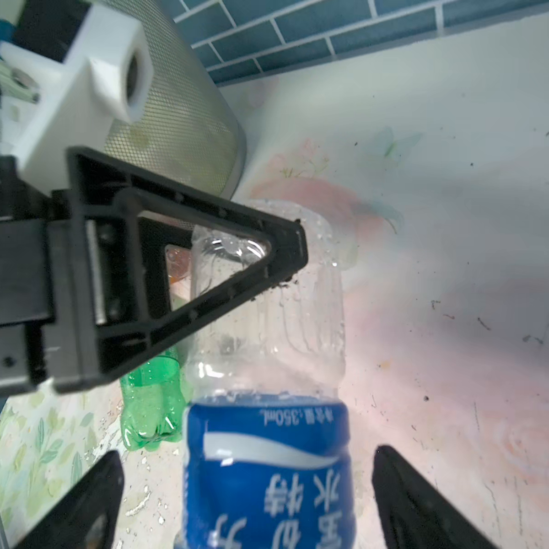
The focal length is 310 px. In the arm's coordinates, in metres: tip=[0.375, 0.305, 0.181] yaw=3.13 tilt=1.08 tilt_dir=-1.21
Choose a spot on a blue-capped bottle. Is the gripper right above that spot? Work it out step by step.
Blue-capped bottle: pixel (268, 479)
Going straight down, the gripper lands at: (241, 464)
Offset right in the image: about 0.006 m
Offset up in the image: about -0.004 m
Image right, in the arm's axes = (cos(yaw), sin(yaw)) = (cos(3.13), sin(3.13)) = (-1.000, 0.012)
Image up, in the arm's axes = (-sin(yaw), cos(yaw)) = (-0.012, -1.000)
Move = offset right * image right + offset up * image up = 0.006 * (-1.000, 0.012) + (-0.004) * (-0.012, -1.000) = (-0.006, 0.004) m
New position = tip + move = (0.375, 0.305) + (-0.006, 0.004) = (0.369, 0.309) m
Distance to move = sqrt((-0.006)^2 + 0.004^2) = 0.007 m
Lined up (within 0.02 m)? 0.007 < 0.02, so yes
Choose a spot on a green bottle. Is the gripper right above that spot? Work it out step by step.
Green bottle: pixel (158, 416)
Going straight down, the gripper lands at: (241, 464)
Offset right in the image: about -0.177 m
Offset up in the image: about 0.038 m
Image right, in the arm's axes = (cos(yaw), sin(yaw)) = (cos(3.13), sin(3.13)) = (-1.000, 0.012)
Image up, in the arm's axes = (-sin(yaw), cos(yaw)) = (-0.012, -1.000)
Move = offset right * image right + offset up * image up = -0.177 * (-1.000, 0.012) + 0.038 * (-0.012, -1.000) = (0.177, -0.040) m
New position = tip + move = (0.375, 0.305) + (0.177, -0.040) = (0.552, 0.265) m
Distance to move = sqrt(0.177^2 + (-0.040)^2) = 0.181 m
Lined up (within 0.02 m)? 0.181 >= 0.02, so no
